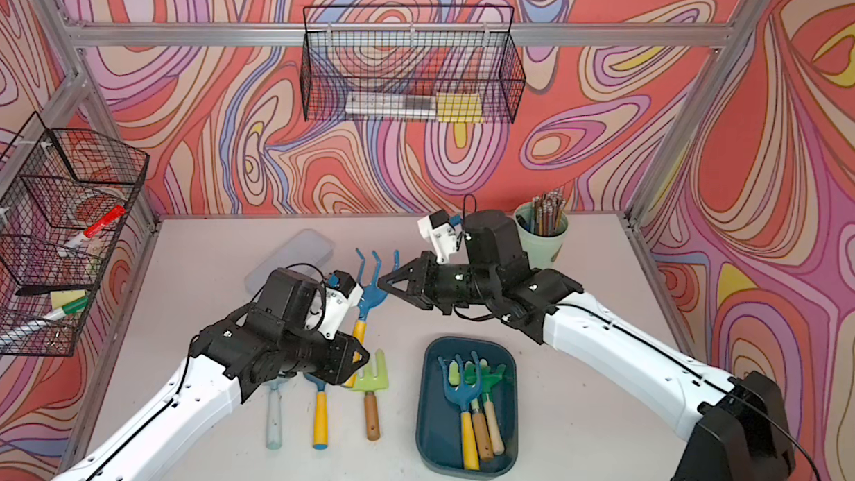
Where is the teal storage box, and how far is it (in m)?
(439, 434), 0.869 m
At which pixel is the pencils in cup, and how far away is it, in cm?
(548, 207), 99.5 cm
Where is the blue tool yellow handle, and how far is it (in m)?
(463, 394), 0.926 m
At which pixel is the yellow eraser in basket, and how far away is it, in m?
(468, 103), 0.927 m
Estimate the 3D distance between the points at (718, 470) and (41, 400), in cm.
96.6
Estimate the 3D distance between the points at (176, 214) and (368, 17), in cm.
67.5
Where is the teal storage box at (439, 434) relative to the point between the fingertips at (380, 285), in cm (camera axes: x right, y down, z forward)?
10.2, 25.8, 8.9
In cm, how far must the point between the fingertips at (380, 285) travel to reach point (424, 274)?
11.1
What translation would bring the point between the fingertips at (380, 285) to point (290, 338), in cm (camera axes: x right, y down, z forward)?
-11.5, 6.0, -14.4
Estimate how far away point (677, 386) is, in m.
0.47
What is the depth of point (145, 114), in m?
1.05
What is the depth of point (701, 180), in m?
1.04
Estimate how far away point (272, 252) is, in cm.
114.6
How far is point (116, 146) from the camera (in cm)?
85.3
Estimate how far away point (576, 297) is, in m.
0.58
